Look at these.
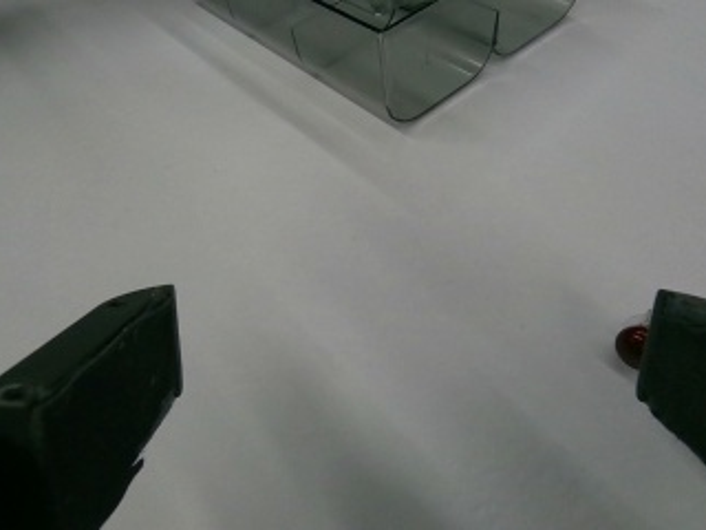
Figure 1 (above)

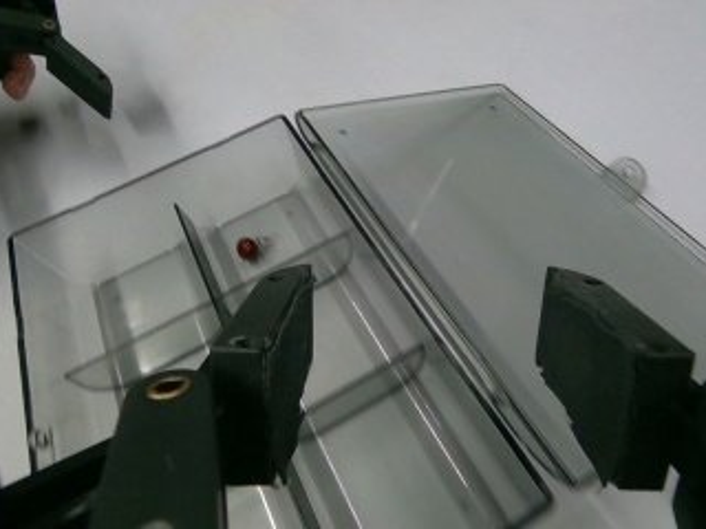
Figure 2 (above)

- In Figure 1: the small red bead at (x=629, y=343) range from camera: 12.5 centimeters
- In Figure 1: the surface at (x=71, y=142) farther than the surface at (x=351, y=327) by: 7.7 centimeters
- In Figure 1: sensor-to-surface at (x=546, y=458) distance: 11.7 centimeters
